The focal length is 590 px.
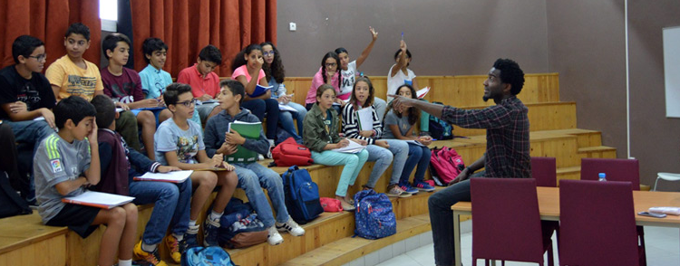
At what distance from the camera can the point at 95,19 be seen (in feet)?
15.7

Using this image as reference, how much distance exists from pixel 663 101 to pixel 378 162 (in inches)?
143

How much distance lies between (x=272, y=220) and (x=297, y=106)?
199 cm

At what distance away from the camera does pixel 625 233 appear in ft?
10.0

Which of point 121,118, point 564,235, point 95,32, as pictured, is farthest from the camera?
point 95,32

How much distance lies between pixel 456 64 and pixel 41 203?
6.30 meters

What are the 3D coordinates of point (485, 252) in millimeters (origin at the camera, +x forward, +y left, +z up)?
(3347, -823, -679)

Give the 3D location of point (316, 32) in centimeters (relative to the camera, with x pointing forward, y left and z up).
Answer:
(705, 27, 120)

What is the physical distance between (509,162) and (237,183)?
5.76 feet

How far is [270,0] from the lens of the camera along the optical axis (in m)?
6.34

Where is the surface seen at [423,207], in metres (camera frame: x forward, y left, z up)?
(5.74, -0.81, -0.73)

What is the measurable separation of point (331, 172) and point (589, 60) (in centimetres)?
447

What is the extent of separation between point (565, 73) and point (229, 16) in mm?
4850

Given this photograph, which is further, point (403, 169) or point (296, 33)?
point (296, 33)

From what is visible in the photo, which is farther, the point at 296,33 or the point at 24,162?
the point at 296,33

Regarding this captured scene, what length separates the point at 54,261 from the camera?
2.99 m

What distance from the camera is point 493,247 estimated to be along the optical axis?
3.34 m

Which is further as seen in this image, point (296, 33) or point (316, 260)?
point (296, 33)

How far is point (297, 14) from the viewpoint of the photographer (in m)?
6.88

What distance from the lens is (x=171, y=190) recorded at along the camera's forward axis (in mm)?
3419

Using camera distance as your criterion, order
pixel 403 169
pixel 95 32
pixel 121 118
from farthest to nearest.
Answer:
pixel 403 169, pixel 95 32, pixel 121 118

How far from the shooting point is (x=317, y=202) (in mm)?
4583

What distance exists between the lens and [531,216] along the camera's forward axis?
10.6 ft
